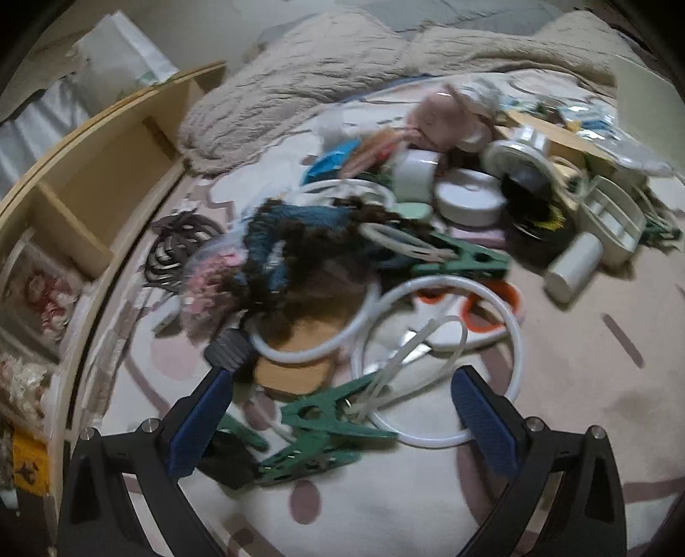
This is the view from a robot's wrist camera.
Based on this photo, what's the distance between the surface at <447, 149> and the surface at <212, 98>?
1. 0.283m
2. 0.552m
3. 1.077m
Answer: 2. 0.552m
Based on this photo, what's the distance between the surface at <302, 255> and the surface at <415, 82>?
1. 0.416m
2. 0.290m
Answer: 1. 0.416m
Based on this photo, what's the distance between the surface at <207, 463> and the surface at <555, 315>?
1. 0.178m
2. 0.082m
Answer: 1. 0.178m
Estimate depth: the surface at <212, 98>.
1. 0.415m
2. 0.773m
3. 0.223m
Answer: 1. 0.415m
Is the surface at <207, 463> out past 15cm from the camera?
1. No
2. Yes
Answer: 1. No
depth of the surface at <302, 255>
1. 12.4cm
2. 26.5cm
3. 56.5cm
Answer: 1. 12.4cm
